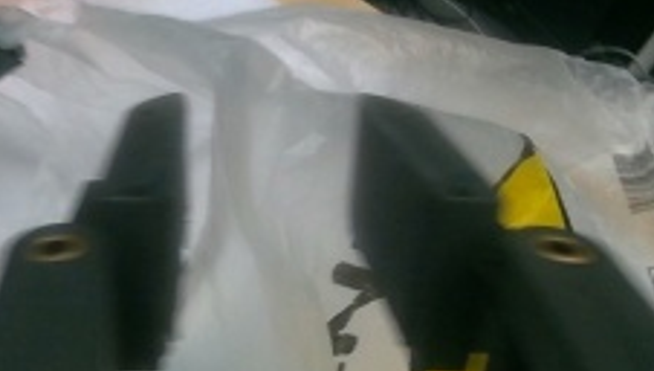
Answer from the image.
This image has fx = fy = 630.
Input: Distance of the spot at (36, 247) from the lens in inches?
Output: 2.6
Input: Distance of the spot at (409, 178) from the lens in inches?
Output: 3.4
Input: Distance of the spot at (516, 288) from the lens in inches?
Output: 2.8
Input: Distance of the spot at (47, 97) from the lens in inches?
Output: 12.8
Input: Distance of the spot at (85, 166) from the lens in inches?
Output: 11.8
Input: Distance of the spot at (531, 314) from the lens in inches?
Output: 2.7
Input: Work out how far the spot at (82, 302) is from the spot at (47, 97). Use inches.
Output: 11.8
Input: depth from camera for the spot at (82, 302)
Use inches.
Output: 2.4
